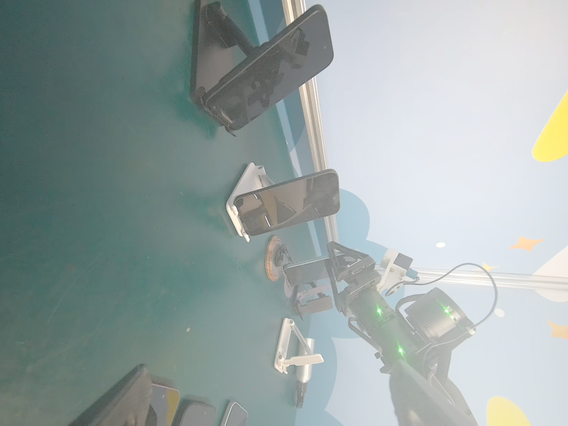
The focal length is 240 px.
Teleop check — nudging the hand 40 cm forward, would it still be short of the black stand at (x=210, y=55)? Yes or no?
no
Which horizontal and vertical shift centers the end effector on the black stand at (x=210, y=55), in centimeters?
left: 6.9 cm, then up: 14.1 cm
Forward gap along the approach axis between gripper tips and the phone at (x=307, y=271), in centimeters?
32.1 cm
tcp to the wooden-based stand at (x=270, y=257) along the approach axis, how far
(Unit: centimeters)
34.6 cm
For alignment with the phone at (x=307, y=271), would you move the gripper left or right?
right
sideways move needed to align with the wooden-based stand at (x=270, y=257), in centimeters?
right: 0.5 cm
